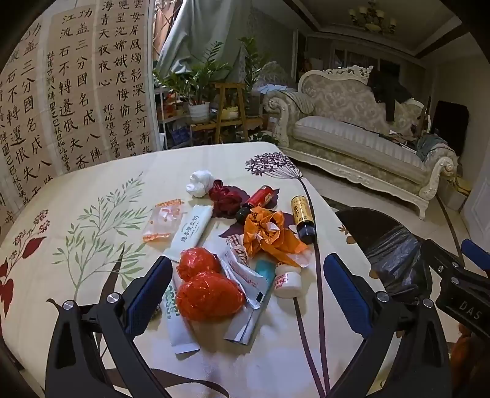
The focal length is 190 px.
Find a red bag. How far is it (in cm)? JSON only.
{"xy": [210, 296], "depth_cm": 12.5}
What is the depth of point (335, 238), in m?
0.22
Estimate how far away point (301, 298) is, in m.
0.16
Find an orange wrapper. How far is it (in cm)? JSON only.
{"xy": [264, 231], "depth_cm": 17.9}
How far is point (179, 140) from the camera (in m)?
1.41
